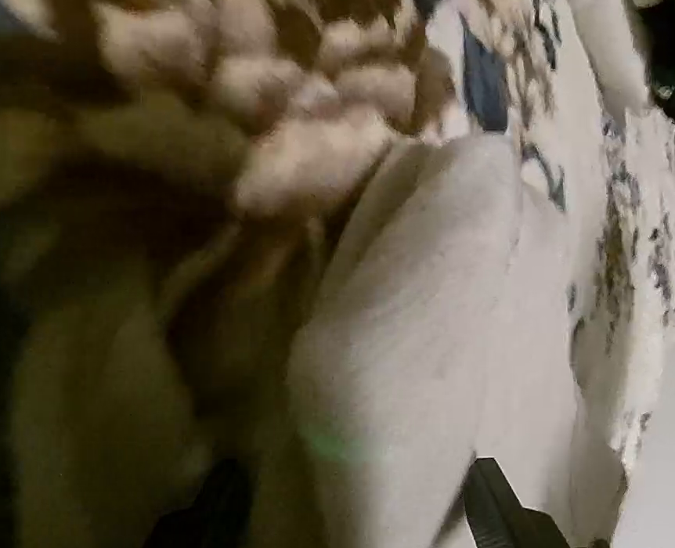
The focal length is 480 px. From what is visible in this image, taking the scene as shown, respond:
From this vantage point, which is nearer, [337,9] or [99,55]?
[99,55]

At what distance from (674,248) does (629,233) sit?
0.429m

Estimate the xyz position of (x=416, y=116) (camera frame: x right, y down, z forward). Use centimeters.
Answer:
(2.5, -5.1, 14.8)

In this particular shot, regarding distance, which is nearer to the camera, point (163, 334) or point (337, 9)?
point (163, 334)

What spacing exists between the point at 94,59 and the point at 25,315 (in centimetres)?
4.5

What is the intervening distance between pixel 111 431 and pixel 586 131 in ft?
1.201

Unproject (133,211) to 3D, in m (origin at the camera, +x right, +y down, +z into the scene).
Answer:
(-0.037, -0.012, 0.081)

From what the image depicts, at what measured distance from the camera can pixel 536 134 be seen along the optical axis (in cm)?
23.4

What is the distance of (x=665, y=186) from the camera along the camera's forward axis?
63.8cm

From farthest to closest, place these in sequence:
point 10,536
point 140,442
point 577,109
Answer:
1. point 577,109
2. point 140,442
3. point 10,536

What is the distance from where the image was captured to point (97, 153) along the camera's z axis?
7.5 centimetres

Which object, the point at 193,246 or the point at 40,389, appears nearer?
the point at 40,389

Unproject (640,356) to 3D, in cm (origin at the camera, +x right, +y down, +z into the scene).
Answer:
(41.1, 10.0, 55.4)

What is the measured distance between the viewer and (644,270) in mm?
516

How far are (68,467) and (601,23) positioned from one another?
43.9 cm

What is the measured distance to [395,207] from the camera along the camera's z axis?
123mm

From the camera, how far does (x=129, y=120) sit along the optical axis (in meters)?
0.079

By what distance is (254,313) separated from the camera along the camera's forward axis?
105mm

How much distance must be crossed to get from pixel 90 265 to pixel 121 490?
0.143ft

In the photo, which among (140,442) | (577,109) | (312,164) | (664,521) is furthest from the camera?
(664,521)

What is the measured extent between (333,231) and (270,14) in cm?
5.7

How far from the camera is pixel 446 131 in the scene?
6.43 inches

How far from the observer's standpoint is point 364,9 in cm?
12.6
